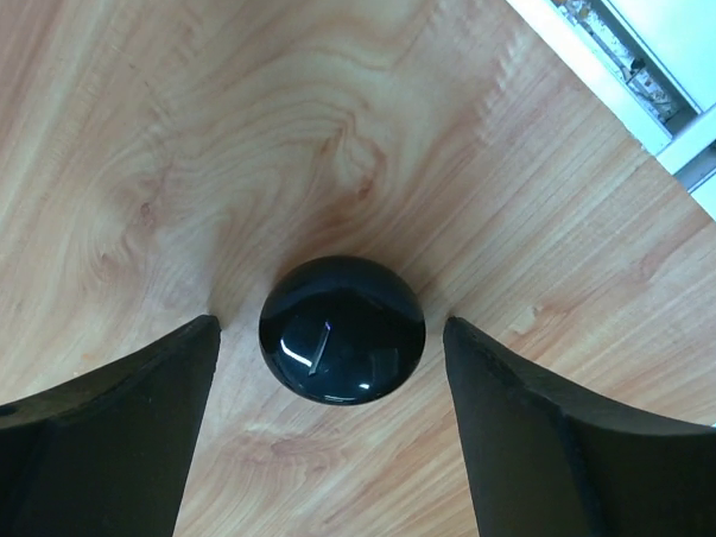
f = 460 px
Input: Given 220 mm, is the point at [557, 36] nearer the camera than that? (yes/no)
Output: yes
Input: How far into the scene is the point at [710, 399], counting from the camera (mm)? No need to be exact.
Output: roughly 165 mm
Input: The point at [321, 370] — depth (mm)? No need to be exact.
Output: roughly 131 mm
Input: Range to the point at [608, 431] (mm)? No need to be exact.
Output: roughly 63 mm
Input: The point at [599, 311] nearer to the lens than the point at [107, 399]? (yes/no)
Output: no
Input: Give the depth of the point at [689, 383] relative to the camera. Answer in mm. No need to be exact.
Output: roughly 161 mm
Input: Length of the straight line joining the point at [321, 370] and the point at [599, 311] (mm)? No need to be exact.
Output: roughly 90 mm
